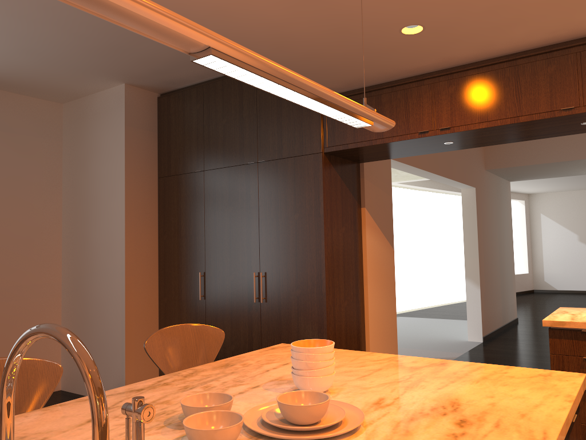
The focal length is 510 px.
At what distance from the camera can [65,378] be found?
5.19m

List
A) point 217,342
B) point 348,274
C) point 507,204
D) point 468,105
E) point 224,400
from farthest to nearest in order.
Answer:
point 507,204 > point 348,274 > point 468,105 > point 217,342 > point 224,400

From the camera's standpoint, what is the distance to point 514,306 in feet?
30.2

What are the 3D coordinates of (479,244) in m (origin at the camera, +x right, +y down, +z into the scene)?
(2.77, 0.37, 7.52)

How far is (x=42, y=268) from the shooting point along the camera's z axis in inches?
203

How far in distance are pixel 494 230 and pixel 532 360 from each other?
8.82 ft

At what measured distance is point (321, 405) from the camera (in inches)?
48.9

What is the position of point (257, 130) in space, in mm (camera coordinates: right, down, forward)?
(-309, -769, 4387)

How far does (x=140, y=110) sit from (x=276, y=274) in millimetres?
2173

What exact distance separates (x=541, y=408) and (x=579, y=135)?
707 centimetres

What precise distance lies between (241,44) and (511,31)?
5.15ft

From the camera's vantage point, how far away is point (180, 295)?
4.84 metres

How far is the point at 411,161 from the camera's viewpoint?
17.9ft

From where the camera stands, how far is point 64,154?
5362mm

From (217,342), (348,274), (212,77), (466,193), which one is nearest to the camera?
(217,342)

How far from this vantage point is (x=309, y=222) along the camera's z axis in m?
4.04

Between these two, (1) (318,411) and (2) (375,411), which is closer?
(1) (318,411)

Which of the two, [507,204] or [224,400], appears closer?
[224,400]

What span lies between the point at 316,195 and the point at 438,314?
7.60m

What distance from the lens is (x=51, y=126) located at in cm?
531

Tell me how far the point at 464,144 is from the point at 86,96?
373 cm

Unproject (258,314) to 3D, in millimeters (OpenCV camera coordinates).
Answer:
(-293, 797, 4296)

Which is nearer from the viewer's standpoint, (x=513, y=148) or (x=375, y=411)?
(x=375, y=411)
